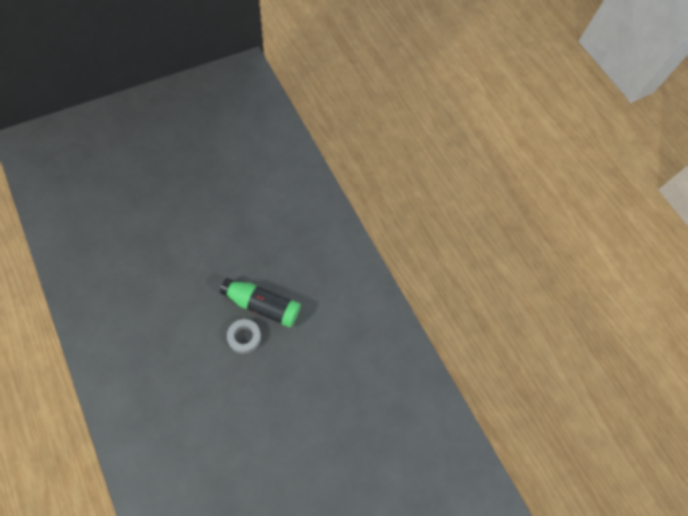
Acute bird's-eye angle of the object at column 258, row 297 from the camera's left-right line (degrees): 22
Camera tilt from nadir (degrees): 24
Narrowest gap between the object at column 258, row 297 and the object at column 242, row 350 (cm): 1.5
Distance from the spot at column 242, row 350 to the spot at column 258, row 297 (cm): 9.0
